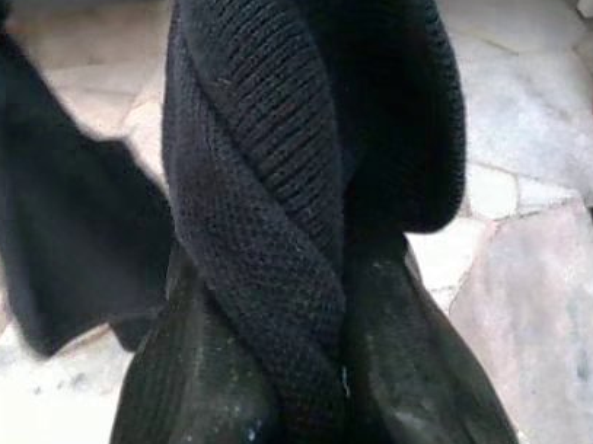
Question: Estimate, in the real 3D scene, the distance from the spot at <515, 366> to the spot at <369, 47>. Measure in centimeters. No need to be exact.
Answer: 77 cm

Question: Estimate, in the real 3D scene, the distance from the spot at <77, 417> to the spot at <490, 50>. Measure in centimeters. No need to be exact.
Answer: 88 cm

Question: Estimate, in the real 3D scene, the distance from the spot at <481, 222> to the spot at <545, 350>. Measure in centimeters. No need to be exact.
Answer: 19 cm

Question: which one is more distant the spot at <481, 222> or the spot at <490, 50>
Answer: The spot at <490, 50>

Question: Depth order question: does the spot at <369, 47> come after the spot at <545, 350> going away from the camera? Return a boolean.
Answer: False

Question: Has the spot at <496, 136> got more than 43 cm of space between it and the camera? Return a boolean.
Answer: True

